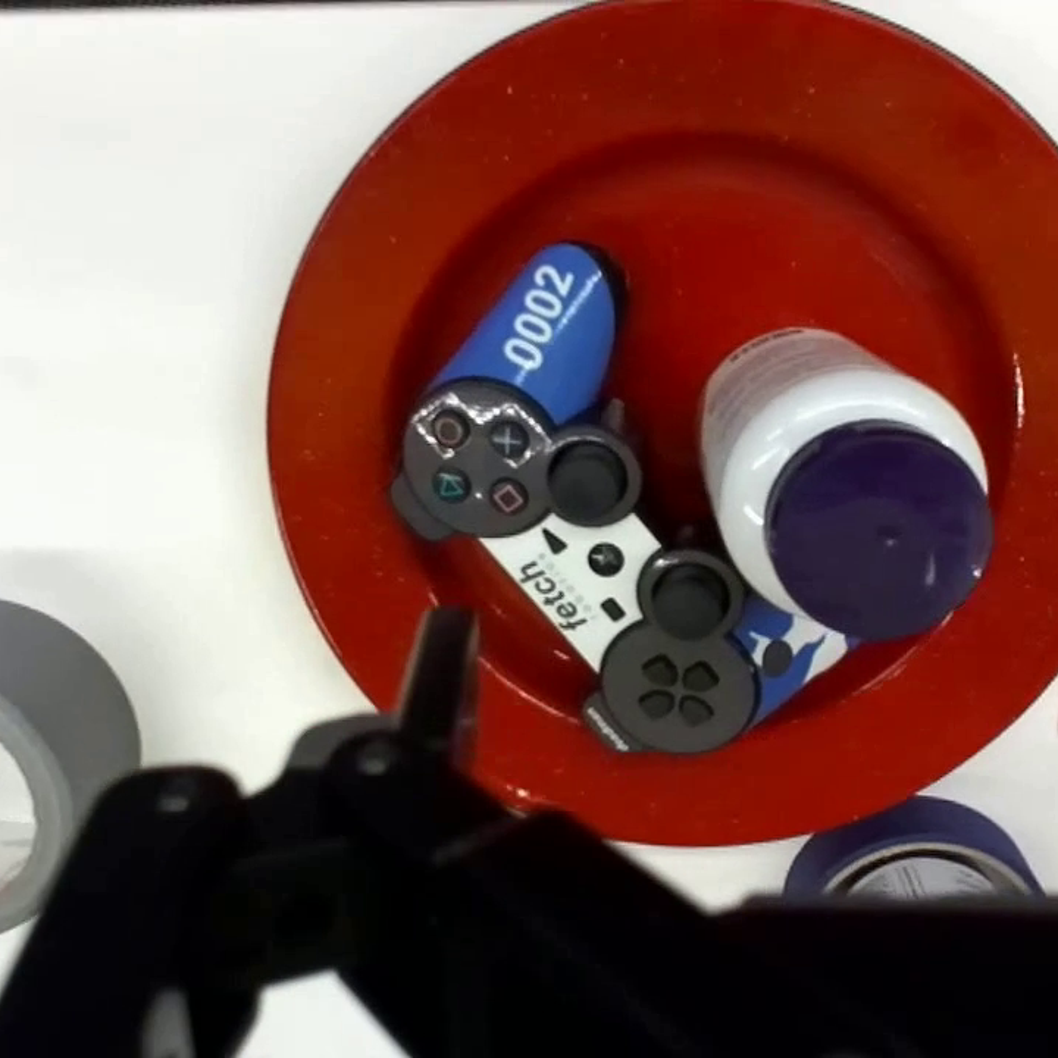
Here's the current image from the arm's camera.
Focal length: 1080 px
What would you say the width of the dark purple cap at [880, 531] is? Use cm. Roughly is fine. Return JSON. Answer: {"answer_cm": 5}
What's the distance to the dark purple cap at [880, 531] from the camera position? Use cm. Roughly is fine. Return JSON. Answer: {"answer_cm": 23}
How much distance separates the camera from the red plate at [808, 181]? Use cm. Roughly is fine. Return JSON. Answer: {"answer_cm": 31}
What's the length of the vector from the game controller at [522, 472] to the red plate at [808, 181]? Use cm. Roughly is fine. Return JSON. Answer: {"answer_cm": 12}
